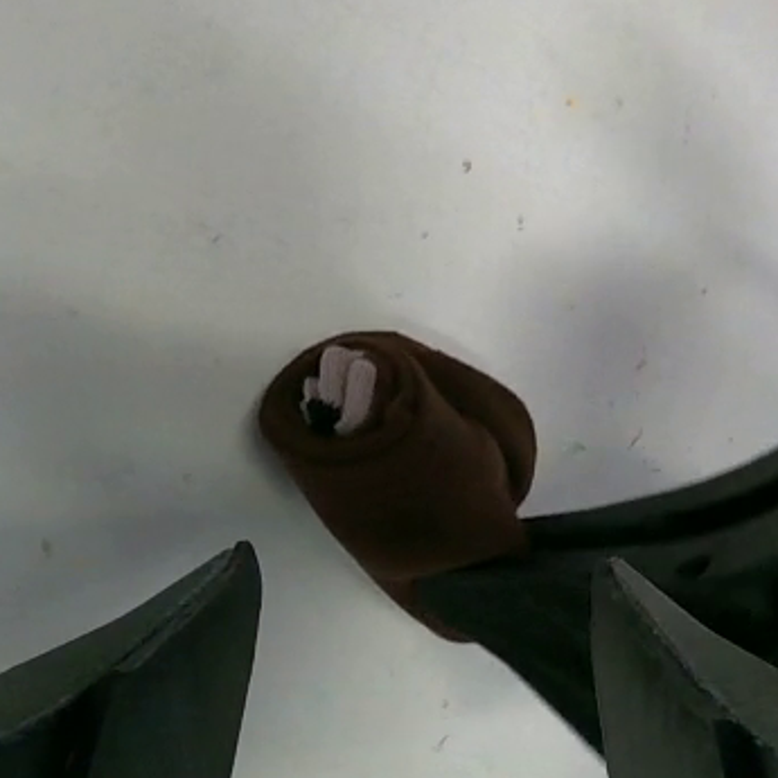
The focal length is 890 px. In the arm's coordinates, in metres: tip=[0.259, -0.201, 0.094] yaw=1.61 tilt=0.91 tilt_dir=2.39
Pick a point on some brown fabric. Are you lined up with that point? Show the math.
Brown fabric: at (420, 492)
Where the gripper would land, going straight down: (194, 467)
Offset right in the image ≈ 0.035 m
Offset up in the image ≈ -0.003 m
Image right, in the arm's axes = (cos(yaw), sin(yaw)) = (cos(1.61), sin(1.61)) = (-0.039, 0.999)
Image up, in the arm's axes = (-sin(yaw), cos(yaw)) = (-0.999, -0.039)
Move = offset right × image right + offset up × image up = 0.035 × (-0.039, 0.999) + (-0.003) × (-0.999, -0.039) = (0.002, 0.035) m
New position = tip + move = (0.259, -0.201) + (0.002, 0.035) = (0.261, -0.166) m
Length of the move = √(0.002² + 0.035²) = 0.035 m
Lined up (within 0.02 m)? 0.035 ≥ 0.02, so no
